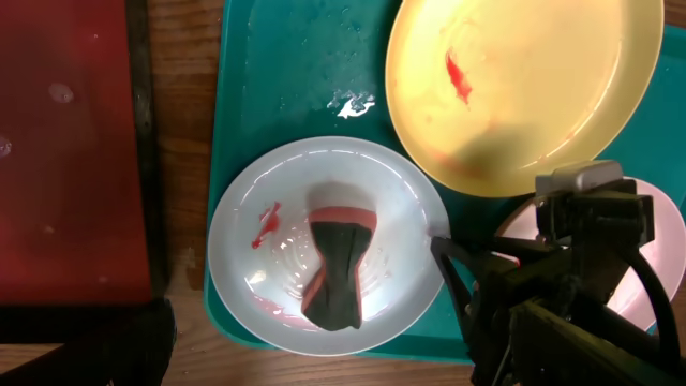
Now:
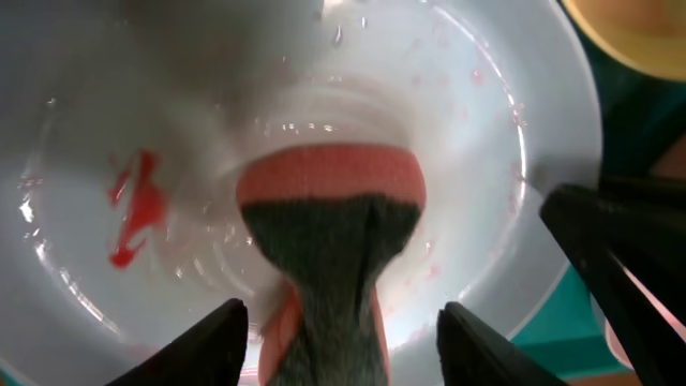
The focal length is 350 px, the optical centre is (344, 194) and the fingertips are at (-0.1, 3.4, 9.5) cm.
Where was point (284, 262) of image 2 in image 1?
[323, 242]
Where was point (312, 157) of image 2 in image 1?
[337, 211]
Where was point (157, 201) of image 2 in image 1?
[276, 221]
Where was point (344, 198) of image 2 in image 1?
[345, 224]
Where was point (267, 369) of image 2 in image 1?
[306, 302]
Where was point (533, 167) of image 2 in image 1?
[429, 227]
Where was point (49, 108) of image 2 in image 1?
[254, 183]
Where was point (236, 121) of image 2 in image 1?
[311, 195]
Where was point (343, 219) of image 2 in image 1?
[344, 231]
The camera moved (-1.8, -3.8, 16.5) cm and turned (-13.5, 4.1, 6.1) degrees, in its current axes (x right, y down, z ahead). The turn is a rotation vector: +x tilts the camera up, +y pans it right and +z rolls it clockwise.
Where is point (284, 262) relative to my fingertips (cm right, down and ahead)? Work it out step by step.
In image 1: (323, 242)
Lens distortion: small
Corrected for the turn = (323, 242) rotated by (13.5, -4.1, -6.1) degrees = (299, 163)
Shift in y = 163 - 262 = -99 px
Pixels from centre = 163 - 194 = -31 px
Depth = (focal length * move down - pixels from centre * move ahead) / shift = (350 * (-3.8) - (-31) * 16.5) / (-99) = (-1330 - (-511.5)) / (-99) = -818.5 / (-99) = 8.3 cm
Right of the camera = (x - centre x) * depth / focal length = (284 - 344) * 8.3 / 350 = -1.4 cm
Down from the camera = (y - centre y) * depth / focal length = (262 - 194) * 8.3 / 350 = 1.6 cm
From the fingertips = (right, down, depth) - fingertips = (-1.4, 1.6, 8.3) - (-0.1, 3.4, 9.5) = (-1.3, -1.8, -1.2) cm
If I closed now, would that point be between the fingertips? no
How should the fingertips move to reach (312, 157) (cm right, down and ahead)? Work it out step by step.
In image 1: (337, 211)
Lens distortion: small
Corrected for the turn = (337, 211) rotated by (13.5, -4.1, -6.1) degrees = (309, 130)
Shift in y = 130 - 157 = -27 px
Pixels from centre = 130 - 194 = -64 px
Depth = (focal length * move down - pixels from centre * move ahead) / shift = (350 * (-3.8) - (-64) * 16.5) / (-27) = (-1330 - (-1056)) / (-27) = -274 / (-27) = 10.1 cm
Right of the camera = (x - centre x) * depth / focal length = (312 - 344) * 10.1 / 350 = -0.9 cm
Down from the camera = (y - centre y) * depth / focal length = (157 - 194) * 10.1 / 350 = -1.1 cm
From the fingertips = (right, down, depth) - fingertips = (-0.9, -1.1, 10.1) - (-0.1, 3.4, 9.5) = (-0.8, -4.5, 0.6) cm
If I closed now, would that point be between the fingertips? no
